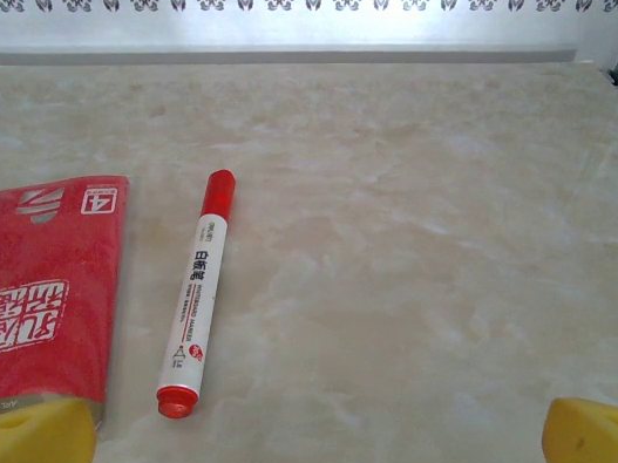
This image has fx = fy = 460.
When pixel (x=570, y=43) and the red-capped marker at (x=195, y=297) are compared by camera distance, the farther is pixel (x=570, y=43).
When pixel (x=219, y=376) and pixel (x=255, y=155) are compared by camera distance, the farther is pixel (x=255, y=155).
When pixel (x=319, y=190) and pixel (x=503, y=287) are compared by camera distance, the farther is pixel (x=319, y=190).
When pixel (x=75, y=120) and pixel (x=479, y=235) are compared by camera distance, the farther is pixel (x=75, y=120).
